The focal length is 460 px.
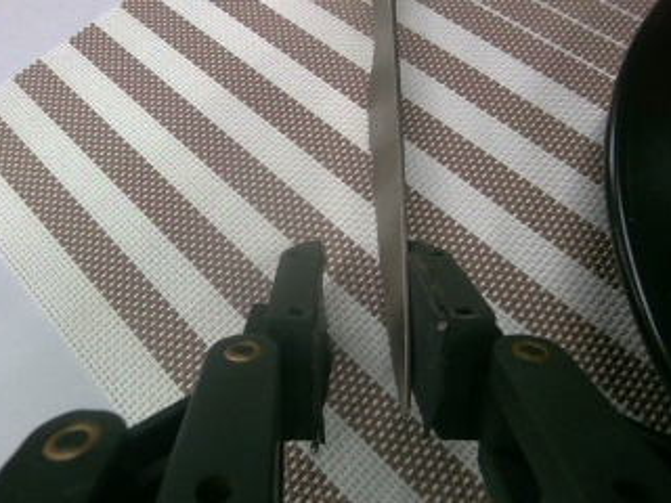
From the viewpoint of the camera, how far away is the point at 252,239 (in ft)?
0.403

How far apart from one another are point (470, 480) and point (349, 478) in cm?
2.6

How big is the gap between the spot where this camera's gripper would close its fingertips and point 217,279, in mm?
37

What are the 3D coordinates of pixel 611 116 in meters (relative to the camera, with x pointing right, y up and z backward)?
(0.060, 0.029, -0.100)

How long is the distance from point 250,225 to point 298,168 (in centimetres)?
2.2

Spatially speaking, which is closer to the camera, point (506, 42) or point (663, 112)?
point (663, 112)

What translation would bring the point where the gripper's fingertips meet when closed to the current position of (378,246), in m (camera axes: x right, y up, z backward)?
(0.006, 0.009, -0.006)

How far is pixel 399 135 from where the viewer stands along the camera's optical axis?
0.117 m

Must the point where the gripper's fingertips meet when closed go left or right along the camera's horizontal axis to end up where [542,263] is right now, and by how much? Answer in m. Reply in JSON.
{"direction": "right", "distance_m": 0.047}

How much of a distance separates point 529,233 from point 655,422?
0.050 metres

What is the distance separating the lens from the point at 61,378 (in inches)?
4.36

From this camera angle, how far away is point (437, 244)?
0.392 feet

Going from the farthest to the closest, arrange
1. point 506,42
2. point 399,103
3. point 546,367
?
point 506,42, point 399,103, point 546,367

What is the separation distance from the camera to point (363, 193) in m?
0.127

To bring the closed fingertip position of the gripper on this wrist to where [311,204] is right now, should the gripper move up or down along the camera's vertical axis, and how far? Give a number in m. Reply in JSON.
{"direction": "up", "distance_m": 0.021}

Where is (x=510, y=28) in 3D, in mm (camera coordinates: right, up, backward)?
(56, 72, -147)

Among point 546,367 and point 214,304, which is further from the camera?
point 214,304

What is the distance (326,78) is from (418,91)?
0.029 m

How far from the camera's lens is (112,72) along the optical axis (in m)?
0.149

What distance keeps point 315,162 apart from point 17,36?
0.124 m

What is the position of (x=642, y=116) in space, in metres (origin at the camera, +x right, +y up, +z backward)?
(0.069, 0.030, -0.104)

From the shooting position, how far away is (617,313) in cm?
11.1

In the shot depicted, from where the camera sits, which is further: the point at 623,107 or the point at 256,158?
the point at 256,158

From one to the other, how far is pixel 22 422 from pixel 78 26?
0.439ft

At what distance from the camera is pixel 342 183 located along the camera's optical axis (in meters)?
0.128

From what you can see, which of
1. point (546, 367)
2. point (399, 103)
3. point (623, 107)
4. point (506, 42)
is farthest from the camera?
point (506, 42)

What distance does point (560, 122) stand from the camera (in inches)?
5.21
